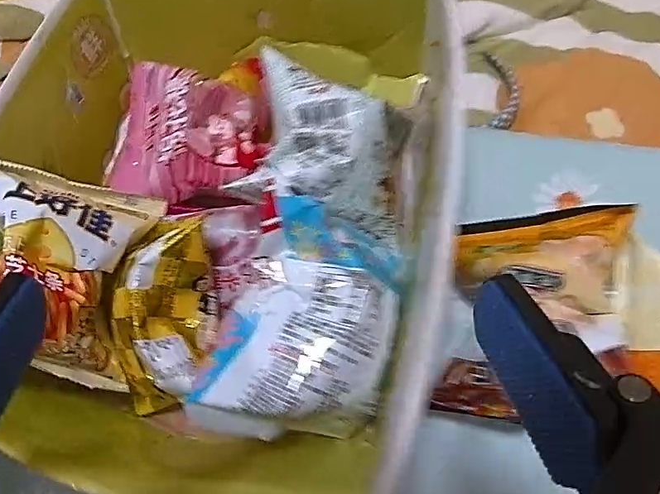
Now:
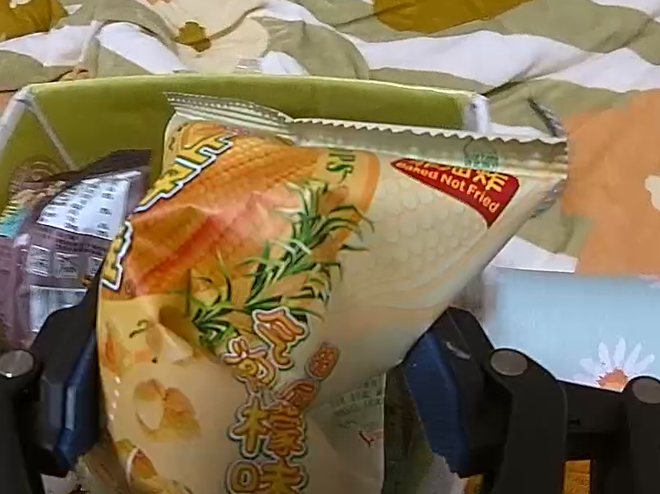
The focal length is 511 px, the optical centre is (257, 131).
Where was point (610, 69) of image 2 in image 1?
[554, 32]
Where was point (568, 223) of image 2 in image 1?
hidden
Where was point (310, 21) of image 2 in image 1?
out of view
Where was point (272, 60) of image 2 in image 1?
hidden
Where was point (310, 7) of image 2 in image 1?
out of view
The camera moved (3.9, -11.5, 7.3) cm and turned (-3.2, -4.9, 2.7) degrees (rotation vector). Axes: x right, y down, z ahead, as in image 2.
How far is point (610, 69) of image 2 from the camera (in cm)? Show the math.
Match in image 1: (554, 32)
Lens distortion: too large to triangulate
Depth ≈ 48.0 cm
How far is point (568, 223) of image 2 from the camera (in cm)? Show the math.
Match in image 1: hidden, so can't triangulate
Depth ≈ 41.5 cm
